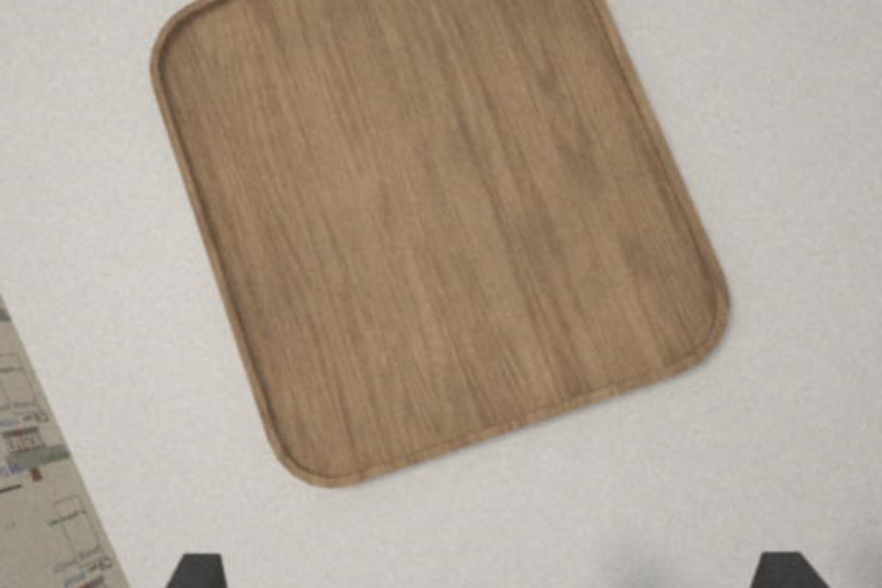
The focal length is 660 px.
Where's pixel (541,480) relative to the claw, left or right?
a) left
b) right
b
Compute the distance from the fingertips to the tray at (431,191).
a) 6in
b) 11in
b
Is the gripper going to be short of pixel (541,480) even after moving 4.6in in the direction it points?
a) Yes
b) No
a
